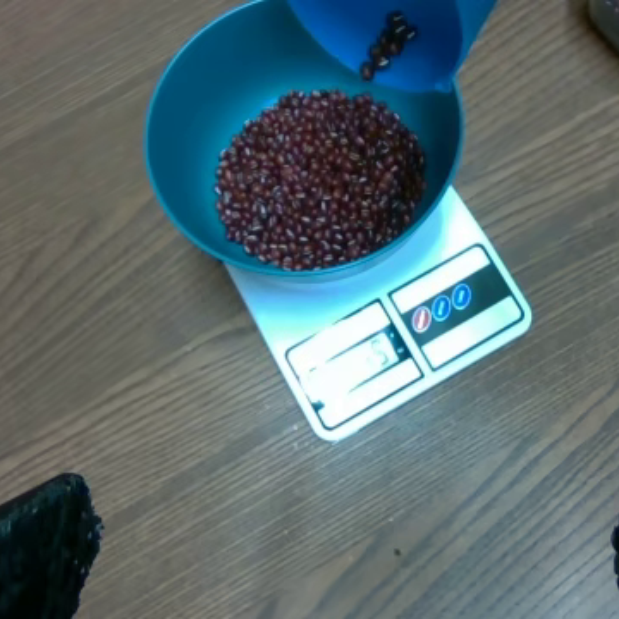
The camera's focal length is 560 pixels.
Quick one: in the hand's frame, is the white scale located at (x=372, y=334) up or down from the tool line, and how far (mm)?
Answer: Move the gripper 91 millimeters down.
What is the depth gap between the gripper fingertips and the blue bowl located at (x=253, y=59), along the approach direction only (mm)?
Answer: That'd be 296 millimeters.
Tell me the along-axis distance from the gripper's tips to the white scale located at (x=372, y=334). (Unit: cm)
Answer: I'd say 23.1 centimeters.
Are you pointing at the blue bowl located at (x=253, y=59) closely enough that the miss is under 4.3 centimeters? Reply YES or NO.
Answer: NO
